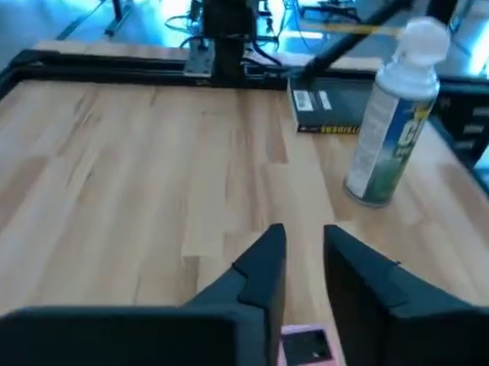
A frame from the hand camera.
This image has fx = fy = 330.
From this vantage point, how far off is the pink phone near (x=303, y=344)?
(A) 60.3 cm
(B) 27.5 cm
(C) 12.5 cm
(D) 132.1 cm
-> B
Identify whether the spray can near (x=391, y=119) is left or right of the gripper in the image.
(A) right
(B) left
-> A
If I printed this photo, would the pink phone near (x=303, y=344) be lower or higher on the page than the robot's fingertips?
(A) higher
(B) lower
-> B
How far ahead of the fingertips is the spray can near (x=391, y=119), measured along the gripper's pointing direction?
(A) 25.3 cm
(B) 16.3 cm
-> A
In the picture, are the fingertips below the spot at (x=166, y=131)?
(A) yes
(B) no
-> A
